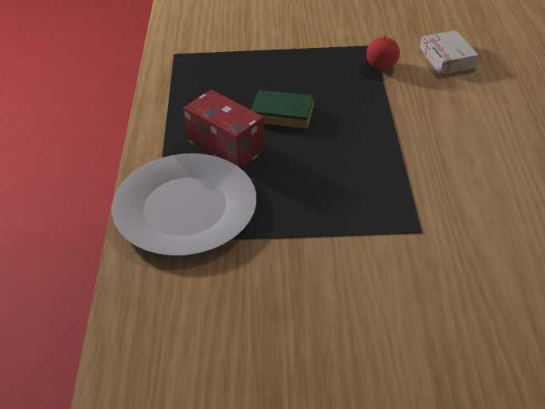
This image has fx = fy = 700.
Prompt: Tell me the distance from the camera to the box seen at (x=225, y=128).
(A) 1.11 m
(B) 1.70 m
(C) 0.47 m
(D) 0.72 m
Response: A

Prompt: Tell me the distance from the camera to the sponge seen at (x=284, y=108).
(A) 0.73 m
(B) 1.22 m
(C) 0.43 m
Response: B

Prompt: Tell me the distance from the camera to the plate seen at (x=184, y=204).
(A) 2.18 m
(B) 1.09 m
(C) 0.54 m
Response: B

